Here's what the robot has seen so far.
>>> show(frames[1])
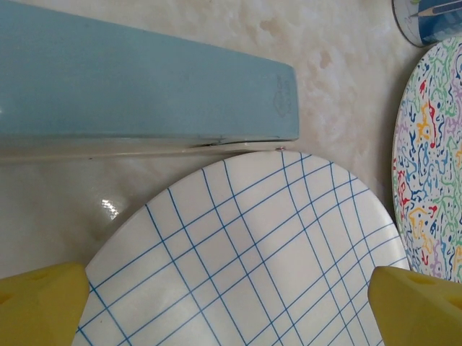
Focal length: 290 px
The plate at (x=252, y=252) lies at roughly 0.169m from the camera.
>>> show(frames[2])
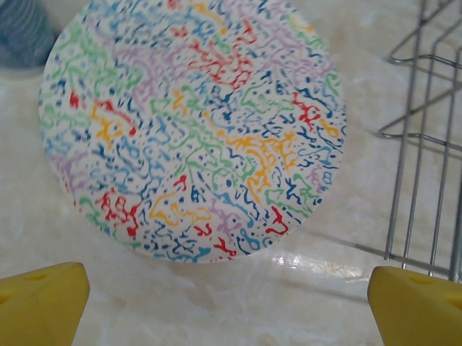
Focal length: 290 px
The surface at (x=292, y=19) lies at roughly 0.260m from the camera.
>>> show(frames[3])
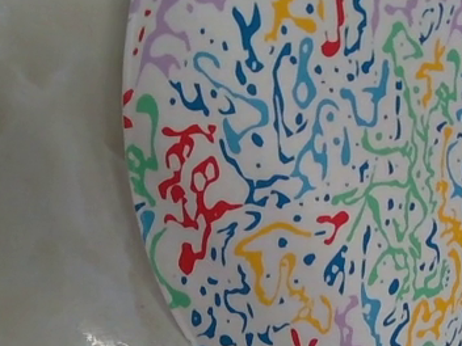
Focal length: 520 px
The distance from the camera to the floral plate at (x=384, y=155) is 0.177m.
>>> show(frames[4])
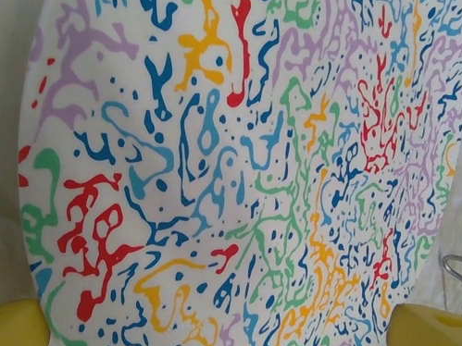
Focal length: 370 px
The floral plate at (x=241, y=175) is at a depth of 0.134m.
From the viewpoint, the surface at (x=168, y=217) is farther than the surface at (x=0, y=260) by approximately 0.026m.
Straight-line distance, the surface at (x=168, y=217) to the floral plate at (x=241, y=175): 0.032m.
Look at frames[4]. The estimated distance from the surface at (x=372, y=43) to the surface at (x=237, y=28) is 0.083m.
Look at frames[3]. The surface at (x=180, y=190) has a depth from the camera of 0.142m.
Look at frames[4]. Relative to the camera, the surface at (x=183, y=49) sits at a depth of 0.110m.
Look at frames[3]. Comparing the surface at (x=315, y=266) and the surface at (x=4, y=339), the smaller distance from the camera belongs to the surface at (x=4, y=339).
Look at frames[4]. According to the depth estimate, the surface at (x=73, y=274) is 0.094m from the camera.
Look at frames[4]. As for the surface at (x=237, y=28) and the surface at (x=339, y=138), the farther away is the surface at (x=339, y=138).
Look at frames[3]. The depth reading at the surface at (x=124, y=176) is 0.143m.
